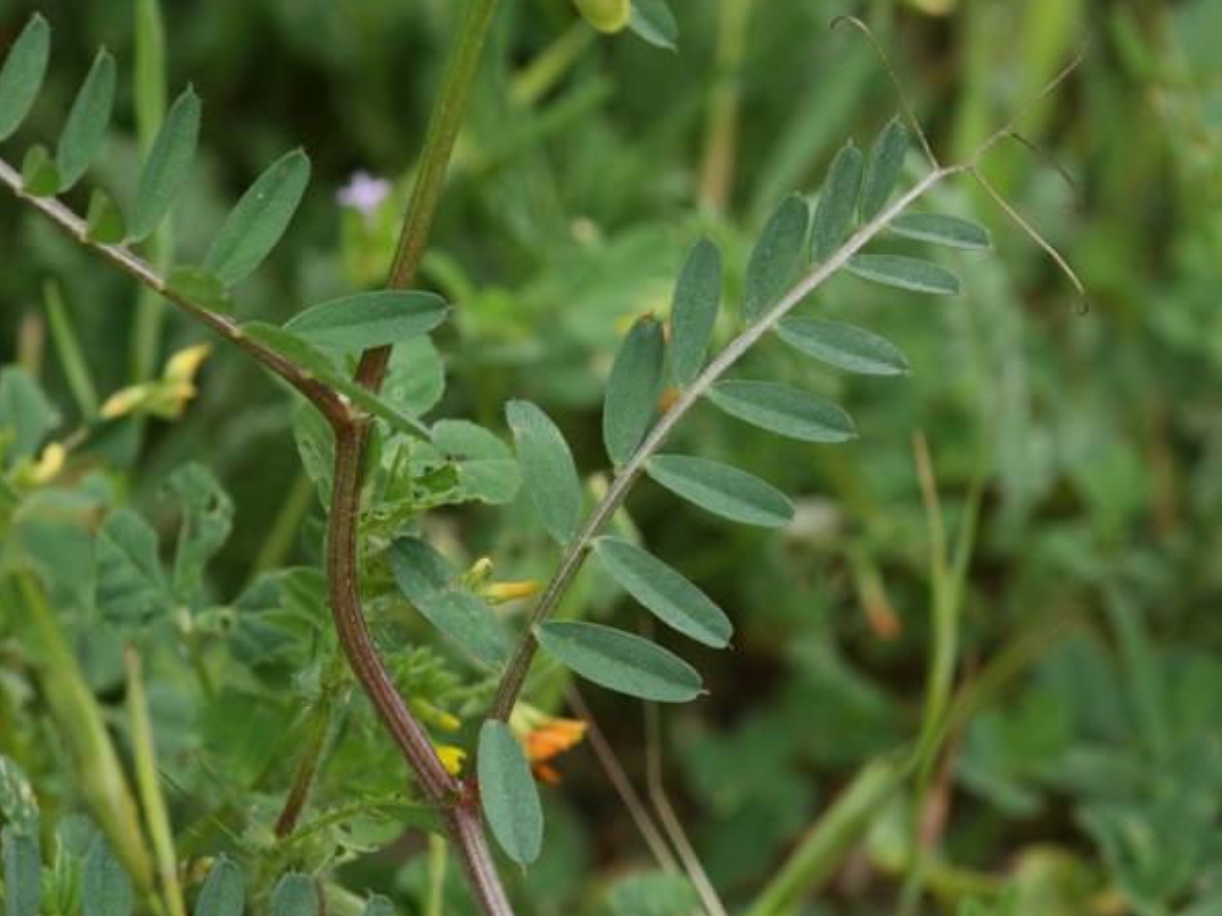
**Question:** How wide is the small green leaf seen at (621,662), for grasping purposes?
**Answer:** 0.5 cm

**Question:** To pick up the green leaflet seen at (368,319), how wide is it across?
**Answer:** 0.5 cm

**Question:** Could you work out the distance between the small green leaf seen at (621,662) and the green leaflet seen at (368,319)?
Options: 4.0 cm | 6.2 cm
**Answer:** 4.0 cm

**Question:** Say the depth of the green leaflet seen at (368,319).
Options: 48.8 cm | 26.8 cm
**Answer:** 26.8 cm

